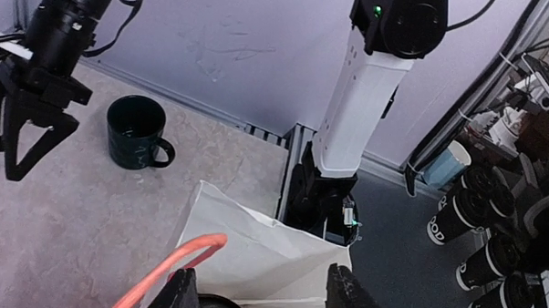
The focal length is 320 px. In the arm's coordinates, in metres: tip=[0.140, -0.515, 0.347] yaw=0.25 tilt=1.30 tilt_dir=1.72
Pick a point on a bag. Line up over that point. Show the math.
Bag: pixel (275, 241)
Going straight down, the gripper lands: below the image
Offset right in the image ~ 0.043 m
Offset up in the image ~ 0.065 m
Image right, in the arm's axes = (cos(yaw), sin(yaw)) = (cos(0.25), sin(0.25)) = (0.969, 0.247)
Image up, in the arm's axes = (-sin(yaw), cos(yaw)) = (-0.247, 0.969)
Move = offset right * image right + offset up * image up = 0.043 * (0.969, 0.247) + 0.065 * (-0.247, 0.969) = (0.026, 0.074) m
New position = tip + move = (0.140, -0.515) + (0.026, 0.074) = (0.166, -0.441) m
Length of the move = sqrt(0.026**2 + 0.074**2) = 0.078 m
Already lined up (within 0.02 m)? 0.078 >= 0.02, so no
